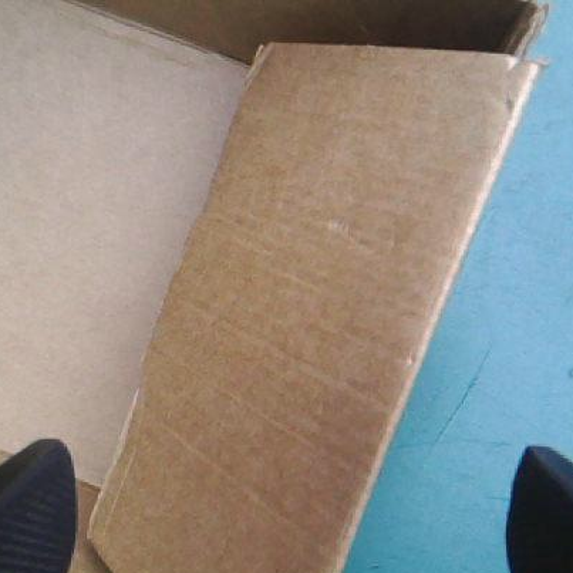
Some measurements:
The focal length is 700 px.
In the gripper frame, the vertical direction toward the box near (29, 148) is up.
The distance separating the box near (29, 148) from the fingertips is 21 cm.
